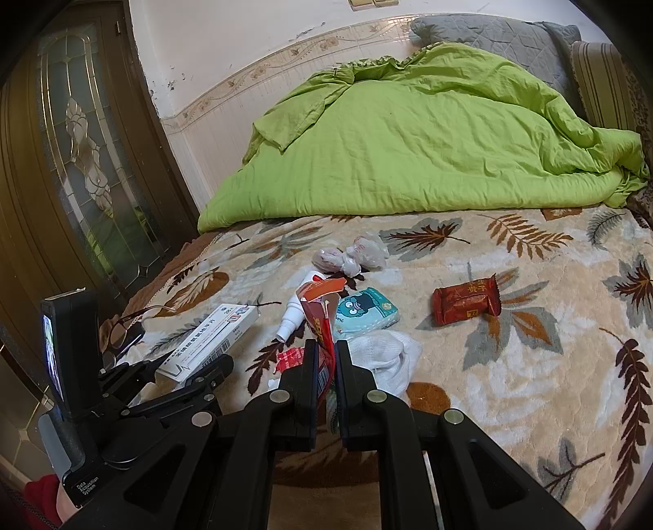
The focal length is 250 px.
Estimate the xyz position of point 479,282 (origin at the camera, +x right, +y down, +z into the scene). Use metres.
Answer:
(0.159, 0.000, 0.218)

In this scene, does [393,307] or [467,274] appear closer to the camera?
[393,307]

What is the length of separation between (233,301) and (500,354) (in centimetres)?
35.5

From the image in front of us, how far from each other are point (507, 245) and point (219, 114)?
112.2 centimetres

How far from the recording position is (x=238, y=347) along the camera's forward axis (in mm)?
275

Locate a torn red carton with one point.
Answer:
[322,321]

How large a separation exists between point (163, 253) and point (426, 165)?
1010 mm

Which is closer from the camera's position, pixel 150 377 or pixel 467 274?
pixel 150 377

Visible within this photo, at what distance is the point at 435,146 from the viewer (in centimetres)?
44.1

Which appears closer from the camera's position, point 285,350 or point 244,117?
point 285,350

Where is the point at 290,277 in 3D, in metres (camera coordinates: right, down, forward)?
(-0.043, -0.006, 0.341)

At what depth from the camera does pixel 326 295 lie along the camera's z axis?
13.6cm

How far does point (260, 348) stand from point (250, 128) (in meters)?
0.946

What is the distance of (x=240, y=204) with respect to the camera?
58.6 centimetres

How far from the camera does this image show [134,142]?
0.715m

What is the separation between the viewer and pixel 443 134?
433mm

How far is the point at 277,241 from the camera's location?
1.627ft

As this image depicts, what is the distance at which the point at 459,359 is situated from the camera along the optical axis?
0.190 metres
